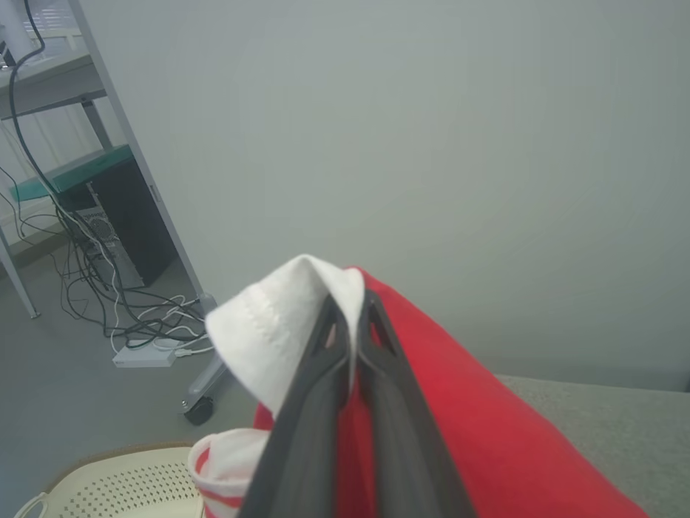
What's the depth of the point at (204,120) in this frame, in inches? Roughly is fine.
23
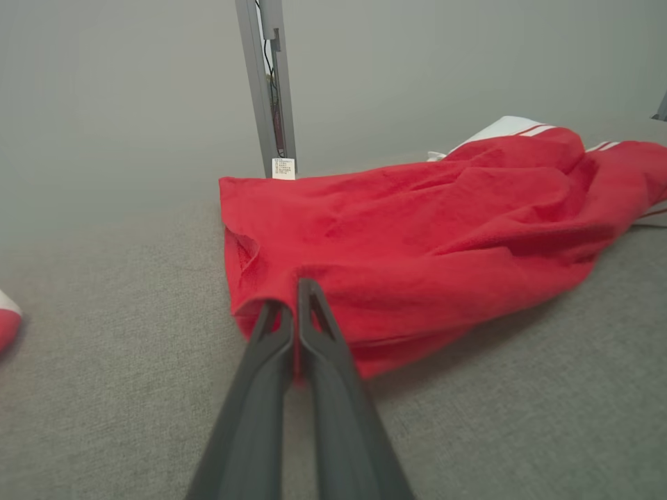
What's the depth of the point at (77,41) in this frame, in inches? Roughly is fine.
18
